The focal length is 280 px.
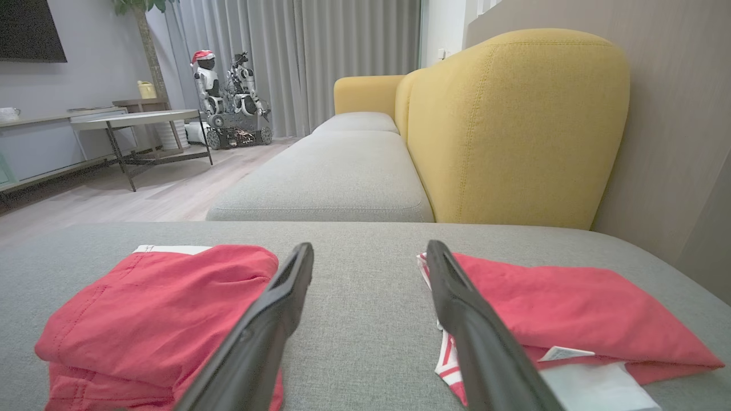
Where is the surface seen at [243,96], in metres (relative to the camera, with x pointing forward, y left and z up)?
(3.141, 1.386, 1.494)

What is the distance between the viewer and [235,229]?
0.462 meters

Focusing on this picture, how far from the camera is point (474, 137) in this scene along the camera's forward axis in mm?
518

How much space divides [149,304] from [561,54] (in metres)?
0.637

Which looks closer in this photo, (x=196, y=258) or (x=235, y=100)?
(x=196, y=258)

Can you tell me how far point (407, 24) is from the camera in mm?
3152

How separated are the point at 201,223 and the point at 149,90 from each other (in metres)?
3.112

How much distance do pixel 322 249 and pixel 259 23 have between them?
3.892m

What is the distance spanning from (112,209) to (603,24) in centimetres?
220.8

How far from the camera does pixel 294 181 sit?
728 mm

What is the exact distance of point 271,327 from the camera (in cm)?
7.3

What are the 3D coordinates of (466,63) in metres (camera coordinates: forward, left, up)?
(0.553, -0.200, 0.328)

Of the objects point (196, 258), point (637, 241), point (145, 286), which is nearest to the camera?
point (145, 286)

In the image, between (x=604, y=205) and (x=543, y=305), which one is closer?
(x=543, y=305)

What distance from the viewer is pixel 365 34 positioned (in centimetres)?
321.4

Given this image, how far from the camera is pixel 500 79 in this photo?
0.472 metres

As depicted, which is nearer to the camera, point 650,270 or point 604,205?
point 650,270

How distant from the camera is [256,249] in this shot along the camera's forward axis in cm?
29.1

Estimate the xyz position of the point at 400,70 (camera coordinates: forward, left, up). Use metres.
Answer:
(3.356, -0.412, 1.900)

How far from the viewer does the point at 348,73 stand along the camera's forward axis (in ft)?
11.147

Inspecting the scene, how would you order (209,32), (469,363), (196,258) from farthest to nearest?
(209,32), (196,258), (469,363)

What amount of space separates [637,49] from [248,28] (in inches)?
152.89

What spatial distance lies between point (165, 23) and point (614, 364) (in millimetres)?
4549
